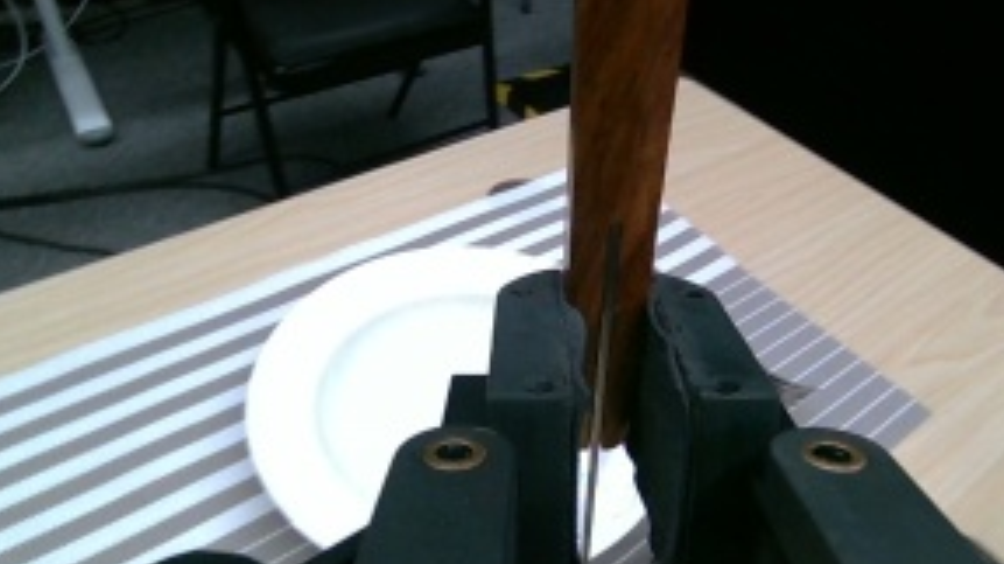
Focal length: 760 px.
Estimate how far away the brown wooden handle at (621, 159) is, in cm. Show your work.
True size ≈ 1.0 cm
Endpoints: (570, 154), (664, 165)
Apparent size = √((664 - 570)² + (165 - 154)²) = 95 px
Depth = focal length · true size / apparent size = 760 · 1.0 / 95 = 8.0 cm
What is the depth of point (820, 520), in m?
0.063
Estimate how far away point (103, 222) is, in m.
1.437
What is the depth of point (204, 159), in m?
1.595
